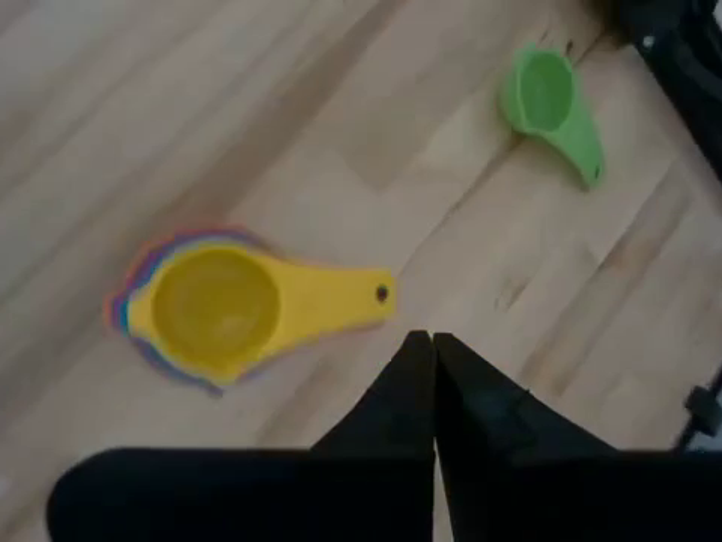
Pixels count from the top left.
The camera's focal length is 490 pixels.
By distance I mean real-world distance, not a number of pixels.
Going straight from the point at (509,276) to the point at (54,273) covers 306 mm.
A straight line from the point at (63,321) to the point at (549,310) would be 344 mm long.
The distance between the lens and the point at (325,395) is 336 mm.
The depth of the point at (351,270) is 272 mm.
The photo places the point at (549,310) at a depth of 397 mm.
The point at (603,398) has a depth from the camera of 420 mm.
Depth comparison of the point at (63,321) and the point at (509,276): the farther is the point at (509,276).
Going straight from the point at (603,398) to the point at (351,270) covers 291 mm.
